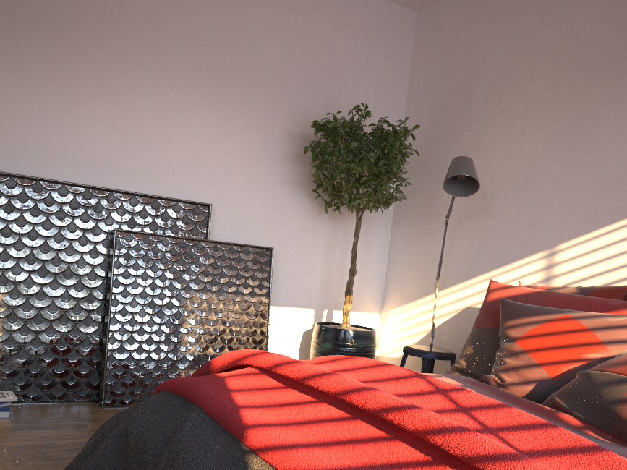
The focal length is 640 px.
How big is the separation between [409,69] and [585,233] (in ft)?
6.88

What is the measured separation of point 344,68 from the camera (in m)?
4.66

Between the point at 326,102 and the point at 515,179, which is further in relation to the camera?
the point at 326,102

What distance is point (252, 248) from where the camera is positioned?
4136 millimetres

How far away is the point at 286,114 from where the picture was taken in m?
4.43

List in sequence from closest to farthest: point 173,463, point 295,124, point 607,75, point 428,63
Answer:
1. point 173,463
2. point 607,75
3. point 295,124
4. point 428,63

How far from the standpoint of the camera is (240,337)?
4031 millimetres

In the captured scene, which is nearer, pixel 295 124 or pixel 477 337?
pixel 477 337

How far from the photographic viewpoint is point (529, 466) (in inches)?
47.3

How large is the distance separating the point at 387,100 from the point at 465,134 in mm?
767

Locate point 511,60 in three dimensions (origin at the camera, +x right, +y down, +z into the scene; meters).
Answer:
(1.24, -1.08, 4.07)

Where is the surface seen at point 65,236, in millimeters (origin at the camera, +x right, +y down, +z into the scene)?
(-1391, 8, 3625)

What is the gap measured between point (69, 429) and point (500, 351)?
2093 mm

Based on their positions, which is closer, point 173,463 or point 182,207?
point 173,463

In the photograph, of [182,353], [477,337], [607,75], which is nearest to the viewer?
[477,337]

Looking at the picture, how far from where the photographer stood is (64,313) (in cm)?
360

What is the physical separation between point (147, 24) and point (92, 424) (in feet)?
7.66

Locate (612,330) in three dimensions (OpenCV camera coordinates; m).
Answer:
(1.22, 0.39, 2.58)

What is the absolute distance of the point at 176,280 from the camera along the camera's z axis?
3854mm

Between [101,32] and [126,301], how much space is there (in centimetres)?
156

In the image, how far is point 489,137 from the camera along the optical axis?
163 inches

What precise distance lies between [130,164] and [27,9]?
965 millimetres

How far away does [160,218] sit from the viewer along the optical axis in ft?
12.8
